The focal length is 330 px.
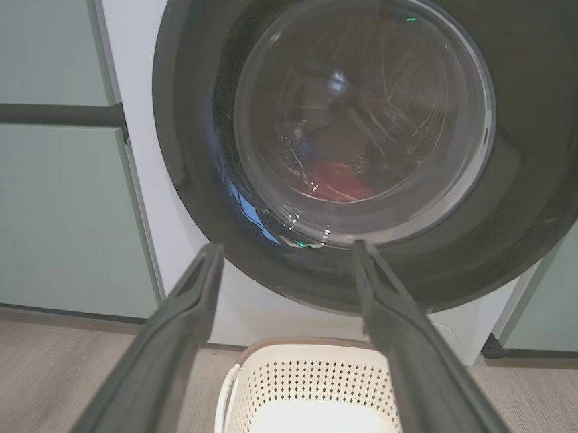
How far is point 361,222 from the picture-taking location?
48.9 centimetres

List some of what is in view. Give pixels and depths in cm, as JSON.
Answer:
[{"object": "red clothes", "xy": [342, 181], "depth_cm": 47.7}]

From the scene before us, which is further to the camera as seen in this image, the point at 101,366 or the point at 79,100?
the point at 101,366

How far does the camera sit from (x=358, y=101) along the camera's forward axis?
41.4 centimetres

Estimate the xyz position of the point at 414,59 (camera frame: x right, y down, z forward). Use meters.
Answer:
(0.146, -0.183, 0.373)

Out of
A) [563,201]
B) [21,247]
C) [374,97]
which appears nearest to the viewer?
[563,201]

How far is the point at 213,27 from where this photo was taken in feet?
1.140

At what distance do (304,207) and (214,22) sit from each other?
0.267m

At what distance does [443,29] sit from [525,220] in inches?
9.20

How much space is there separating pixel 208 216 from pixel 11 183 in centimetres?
33.3

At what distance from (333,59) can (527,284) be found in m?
0.483

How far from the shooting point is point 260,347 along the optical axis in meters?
0.530

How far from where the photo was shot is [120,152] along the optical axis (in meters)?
0.466

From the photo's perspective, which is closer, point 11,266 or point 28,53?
point 28,53

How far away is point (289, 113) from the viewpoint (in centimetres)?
43.3

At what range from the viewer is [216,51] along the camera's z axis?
36.5 centimetres

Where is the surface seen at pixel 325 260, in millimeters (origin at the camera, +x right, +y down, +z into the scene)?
(55, 66, 490)

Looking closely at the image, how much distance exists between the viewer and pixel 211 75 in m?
0.382
